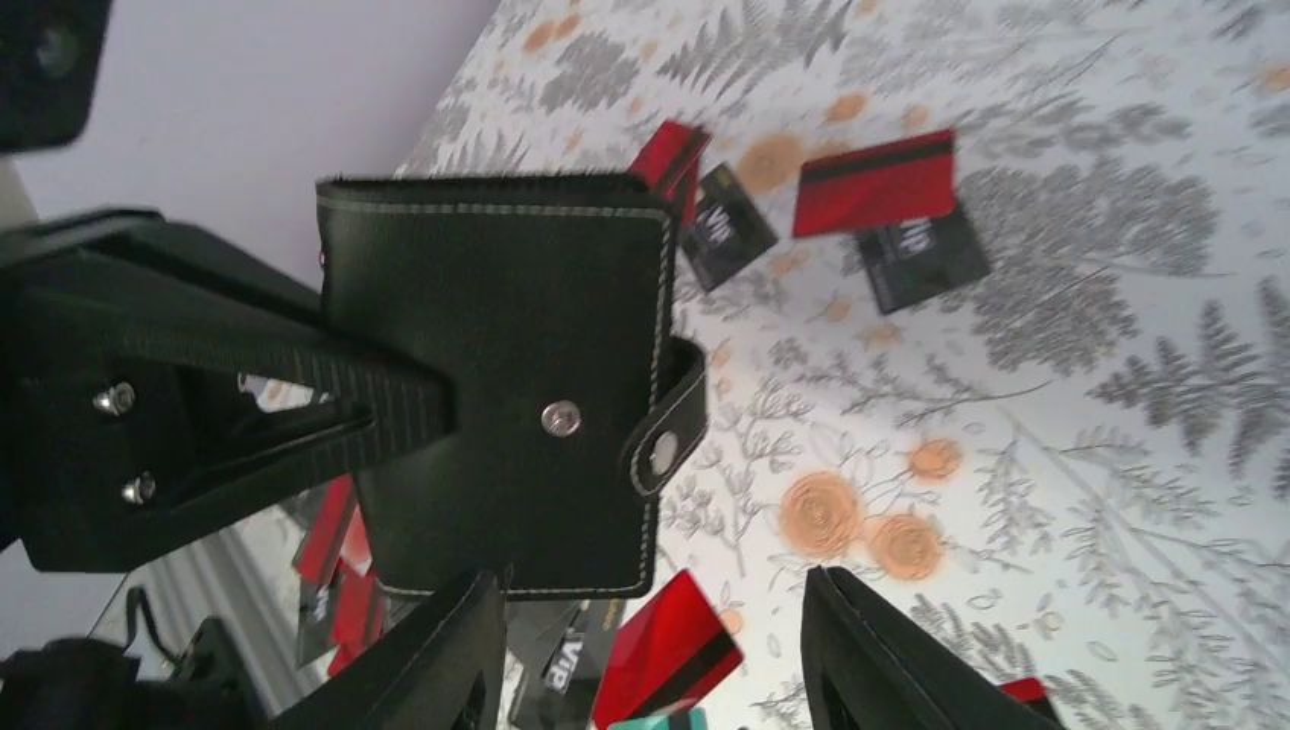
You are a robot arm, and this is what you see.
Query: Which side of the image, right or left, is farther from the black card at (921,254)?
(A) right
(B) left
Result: (B) left
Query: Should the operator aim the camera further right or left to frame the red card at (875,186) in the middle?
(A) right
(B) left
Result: (A) right
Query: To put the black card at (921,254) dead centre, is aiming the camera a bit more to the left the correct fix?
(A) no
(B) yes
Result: (A) no
